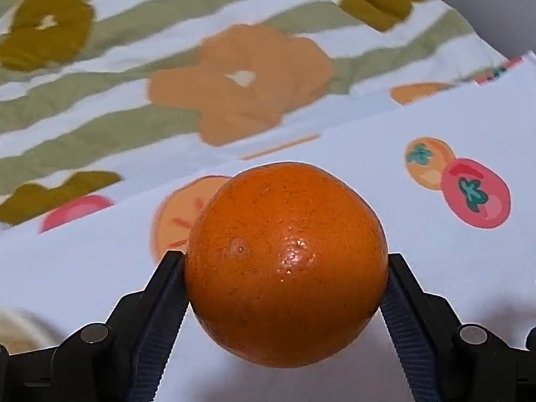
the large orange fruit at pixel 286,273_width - 6 cm
